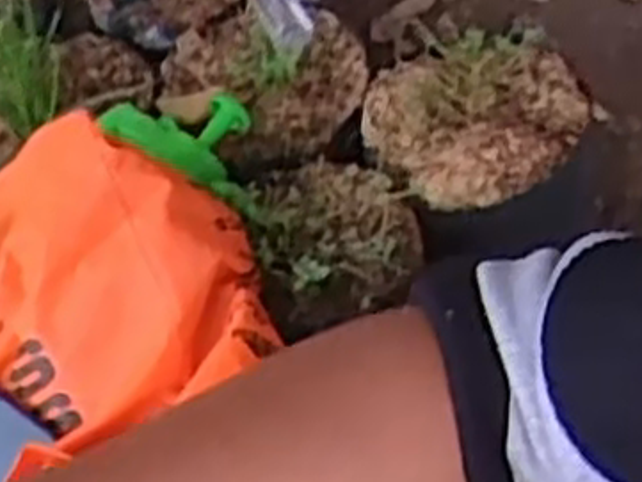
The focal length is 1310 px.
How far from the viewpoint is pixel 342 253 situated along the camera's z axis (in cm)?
81.0

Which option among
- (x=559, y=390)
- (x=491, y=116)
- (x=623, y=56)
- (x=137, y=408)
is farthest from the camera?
(x=623, y=56)

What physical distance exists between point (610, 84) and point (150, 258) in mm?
466

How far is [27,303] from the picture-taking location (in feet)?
2.537

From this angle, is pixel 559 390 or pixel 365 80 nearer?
pixel 559 390

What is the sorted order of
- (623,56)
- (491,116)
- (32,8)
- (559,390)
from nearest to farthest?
1. (559,390)
2. (491,116)
3. (32,8)
4. (623,56)

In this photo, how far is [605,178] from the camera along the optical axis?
1008 millimetres

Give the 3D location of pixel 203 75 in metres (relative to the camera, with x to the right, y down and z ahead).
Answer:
(-0.085, -0.120, 0.941)

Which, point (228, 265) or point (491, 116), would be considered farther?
point (491, 116)

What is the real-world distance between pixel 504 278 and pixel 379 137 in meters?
0.485

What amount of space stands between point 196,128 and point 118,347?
0.693 feet

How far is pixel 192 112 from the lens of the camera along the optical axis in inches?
35.42

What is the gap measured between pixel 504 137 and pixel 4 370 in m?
0.348

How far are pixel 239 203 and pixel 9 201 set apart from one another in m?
0.146

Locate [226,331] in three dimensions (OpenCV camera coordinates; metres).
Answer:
(-0.052, 0.050, 0.728)

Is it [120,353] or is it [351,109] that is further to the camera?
[351,109]

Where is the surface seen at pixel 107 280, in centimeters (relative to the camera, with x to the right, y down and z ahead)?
(-12.4, 2.3, 75.7)

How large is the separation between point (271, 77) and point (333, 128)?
0.056 meters

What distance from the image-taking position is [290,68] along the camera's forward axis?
89.2 centimetres

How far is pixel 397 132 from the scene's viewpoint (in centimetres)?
86.2

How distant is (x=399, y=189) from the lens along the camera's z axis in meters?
0.843

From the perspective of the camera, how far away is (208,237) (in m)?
0.766

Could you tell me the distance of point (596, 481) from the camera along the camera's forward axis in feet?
1.193
